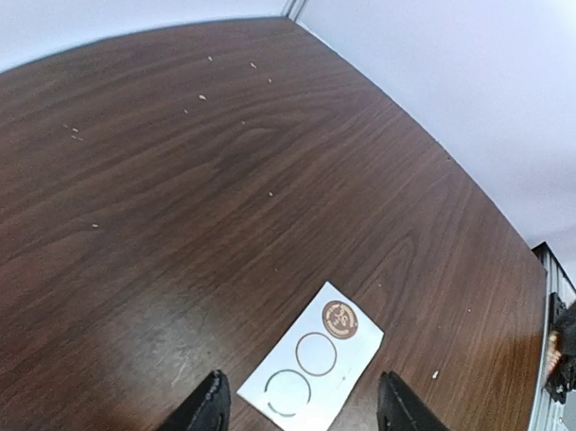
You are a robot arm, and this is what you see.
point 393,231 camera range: 0.32 meters.
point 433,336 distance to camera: 0.27 meters.
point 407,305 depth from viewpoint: 0.27 meters.
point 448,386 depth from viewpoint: 0.24 meters.
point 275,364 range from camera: 0.20 meters.
